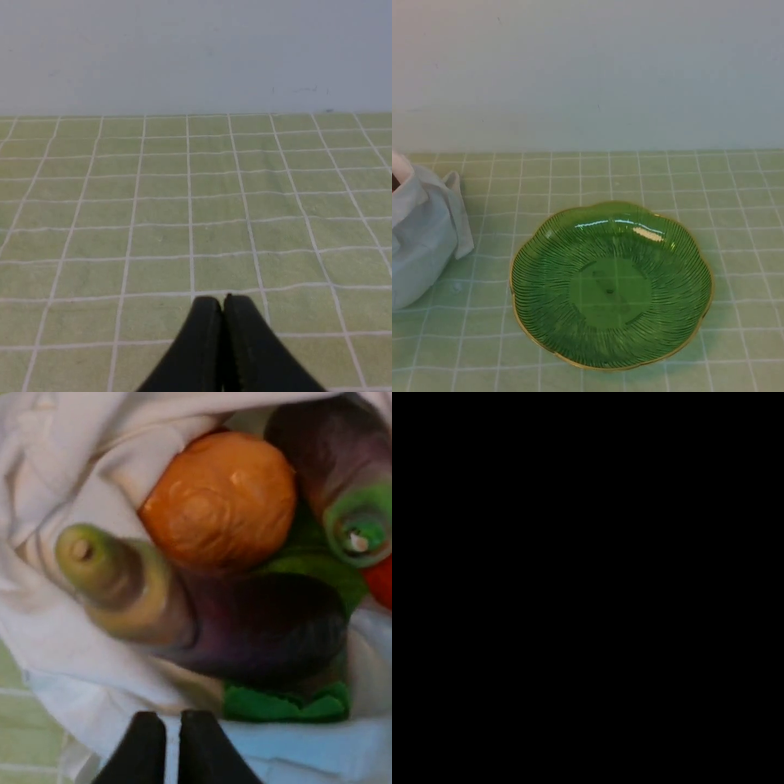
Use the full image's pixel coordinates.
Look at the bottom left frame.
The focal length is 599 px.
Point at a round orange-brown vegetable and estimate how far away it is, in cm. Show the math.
Pixel: (218, 498)
Endpoints: (167, 467), (282, 542)
Size in the image = sqrt((282 - 167)^2 + (542 - 467)^2) = 137 px
Actual size ≈ 5.8 cm
Distance from the camera = focal length * actual size / size in the image = 599 * 5.8 / 137 = 25.4 cm
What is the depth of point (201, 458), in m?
0.245
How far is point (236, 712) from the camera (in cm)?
23.1
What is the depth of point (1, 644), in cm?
36.4
